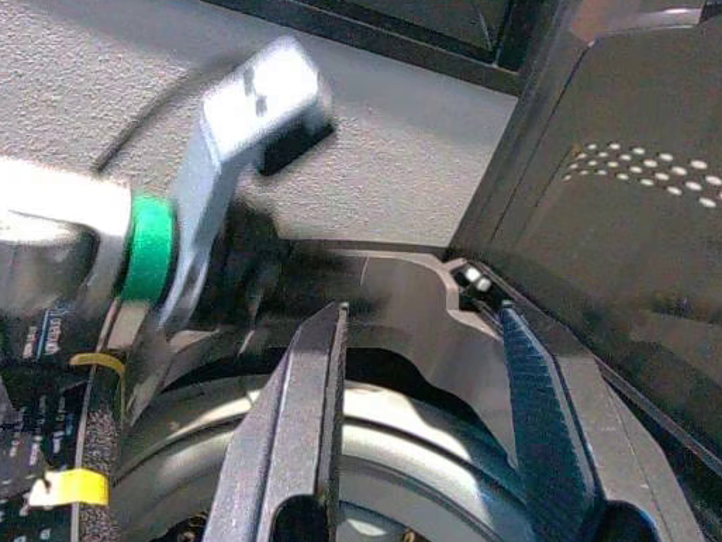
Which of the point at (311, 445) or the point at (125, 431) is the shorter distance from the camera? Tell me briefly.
Going with the point at (311, 445).
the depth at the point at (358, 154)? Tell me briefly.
Close to 29.5 inches.
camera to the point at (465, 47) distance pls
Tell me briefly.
Around 28.9 inches.
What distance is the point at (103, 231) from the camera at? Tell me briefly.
Roughly 9.3 inches from the viewpoint.
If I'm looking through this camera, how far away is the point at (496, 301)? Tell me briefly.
Looks like 18.6 inches.
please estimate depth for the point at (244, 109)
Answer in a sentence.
I'd say 8.6 inches.
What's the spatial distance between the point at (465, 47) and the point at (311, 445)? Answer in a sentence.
I get 29.3 inches.
